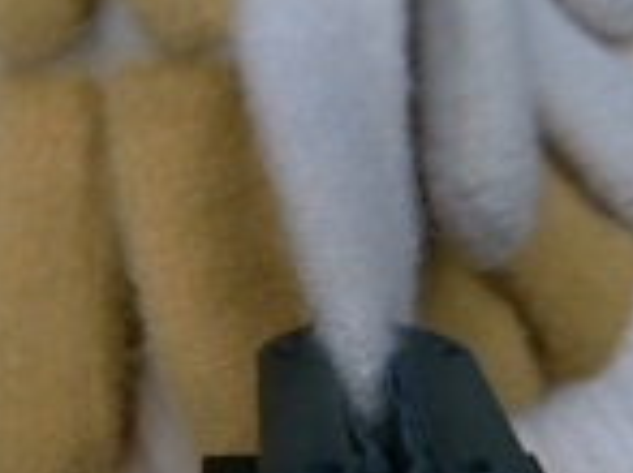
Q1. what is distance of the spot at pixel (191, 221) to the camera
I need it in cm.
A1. 10.9

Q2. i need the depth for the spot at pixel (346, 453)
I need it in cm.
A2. 7.8

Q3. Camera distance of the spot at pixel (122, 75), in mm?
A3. 115

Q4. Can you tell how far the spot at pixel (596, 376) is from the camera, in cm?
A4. 14.3

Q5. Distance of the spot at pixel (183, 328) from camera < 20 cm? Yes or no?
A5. Yes

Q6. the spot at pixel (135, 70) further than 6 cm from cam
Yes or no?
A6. Yes

